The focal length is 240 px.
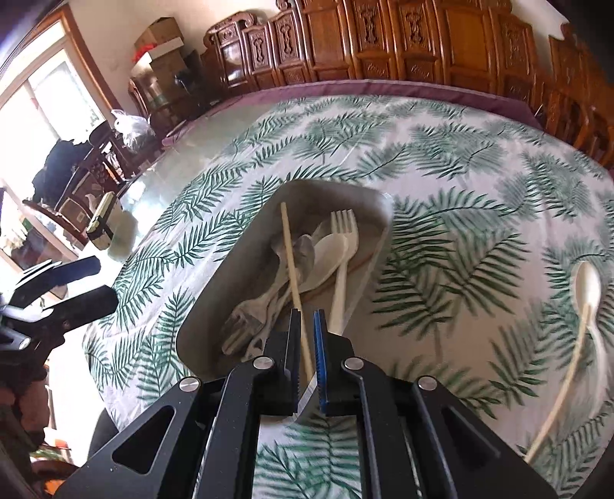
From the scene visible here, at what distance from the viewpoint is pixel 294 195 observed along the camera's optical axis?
0.244 meters

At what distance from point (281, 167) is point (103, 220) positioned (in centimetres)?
46.4

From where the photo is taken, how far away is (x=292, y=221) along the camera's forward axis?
10.15 inches

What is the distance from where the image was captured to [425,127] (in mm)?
335

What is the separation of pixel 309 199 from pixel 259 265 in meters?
0.087

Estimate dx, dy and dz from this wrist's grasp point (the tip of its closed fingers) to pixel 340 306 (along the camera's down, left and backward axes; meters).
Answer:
(0.003, -0.028, -0.067)

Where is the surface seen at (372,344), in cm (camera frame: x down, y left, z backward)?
(7.0, -5.4, -18.0)

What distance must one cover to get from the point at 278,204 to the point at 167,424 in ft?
0.714

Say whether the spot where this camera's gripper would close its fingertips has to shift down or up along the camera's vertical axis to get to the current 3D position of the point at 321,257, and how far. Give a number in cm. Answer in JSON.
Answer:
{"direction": "up", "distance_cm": 3.8}

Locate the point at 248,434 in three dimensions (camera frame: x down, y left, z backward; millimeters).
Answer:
(46, 15, -49)

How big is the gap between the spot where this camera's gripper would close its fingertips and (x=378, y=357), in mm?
83

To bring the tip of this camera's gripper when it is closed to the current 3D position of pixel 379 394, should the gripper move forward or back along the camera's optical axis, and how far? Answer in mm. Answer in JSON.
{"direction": "back", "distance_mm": 66}

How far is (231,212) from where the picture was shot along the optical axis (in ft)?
1.078

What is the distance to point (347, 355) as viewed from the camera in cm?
9.0

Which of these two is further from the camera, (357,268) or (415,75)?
(415,75)

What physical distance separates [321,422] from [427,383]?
0.415ft

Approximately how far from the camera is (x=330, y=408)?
2.61 inches

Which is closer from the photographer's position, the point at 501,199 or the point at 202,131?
the point at 501,199

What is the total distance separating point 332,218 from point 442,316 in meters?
0.138

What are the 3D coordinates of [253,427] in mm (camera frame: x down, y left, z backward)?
(48, 15, -54)

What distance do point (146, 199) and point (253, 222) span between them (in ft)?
1.504

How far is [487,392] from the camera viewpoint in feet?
0.408

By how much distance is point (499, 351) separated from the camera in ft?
0.453

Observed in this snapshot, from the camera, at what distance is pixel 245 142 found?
46.7 centimetres

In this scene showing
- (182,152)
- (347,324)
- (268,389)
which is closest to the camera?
(268,389)

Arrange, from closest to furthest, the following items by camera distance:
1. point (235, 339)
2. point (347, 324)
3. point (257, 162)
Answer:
point (347, 324) → point (235, 339) → point (257, 162)

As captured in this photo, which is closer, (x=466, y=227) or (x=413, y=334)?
(x=413, y=334)
